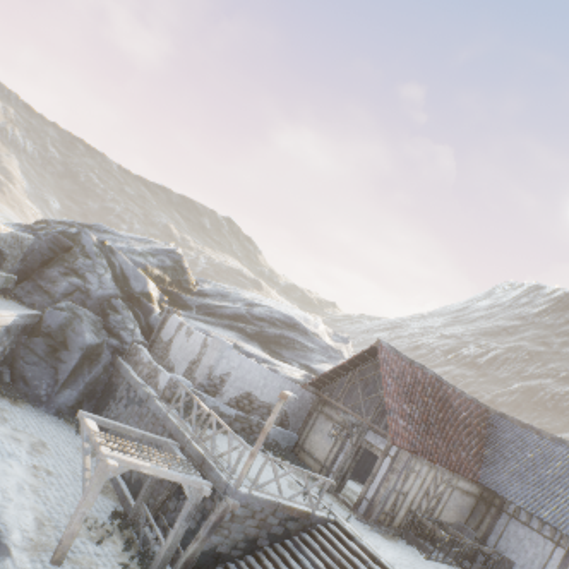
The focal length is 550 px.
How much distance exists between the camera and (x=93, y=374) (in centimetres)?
2520

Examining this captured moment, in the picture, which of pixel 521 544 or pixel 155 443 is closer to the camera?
pixel 155 443

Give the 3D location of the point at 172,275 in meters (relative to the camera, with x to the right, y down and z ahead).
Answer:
(-7.43, -0.24, 37.59)

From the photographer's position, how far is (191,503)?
46.8 feet

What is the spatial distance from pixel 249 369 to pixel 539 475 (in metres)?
12.1

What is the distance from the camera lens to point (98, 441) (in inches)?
535

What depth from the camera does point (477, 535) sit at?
65.7ft

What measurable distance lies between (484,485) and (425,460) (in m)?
3.35

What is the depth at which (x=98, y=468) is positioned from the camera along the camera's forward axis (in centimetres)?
1305

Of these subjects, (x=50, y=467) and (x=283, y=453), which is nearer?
(x=50, y=467)

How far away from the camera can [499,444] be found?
2198 cm

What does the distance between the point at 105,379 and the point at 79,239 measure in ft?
27.0

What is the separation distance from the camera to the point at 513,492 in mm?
19197

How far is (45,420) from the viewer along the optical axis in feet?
74.5

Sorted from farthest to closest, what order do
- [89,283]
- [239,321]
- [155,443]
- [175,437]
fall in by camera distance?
[239,321] > [89,283] > [175,437] > [155,443]

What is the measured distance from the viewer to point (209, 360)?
21.8m

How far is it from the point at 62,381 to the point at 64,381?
71 millimetres

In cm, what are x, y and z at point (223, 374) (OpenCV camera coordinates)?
(-244, 381, 2200)

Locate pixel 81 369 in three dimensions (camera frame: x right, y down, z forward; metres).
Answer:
(-9.35, 4.14, 25.39)

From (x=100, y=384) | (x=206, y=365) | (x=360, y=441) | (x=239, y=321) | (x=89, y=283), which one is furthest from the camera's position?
(x=239, y=321)

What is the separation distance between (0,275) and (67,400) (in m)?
7.16

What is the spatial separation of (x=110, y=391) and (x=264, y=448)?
785 centimetres

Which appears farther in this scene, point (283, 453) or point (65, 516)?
point (283, 453)
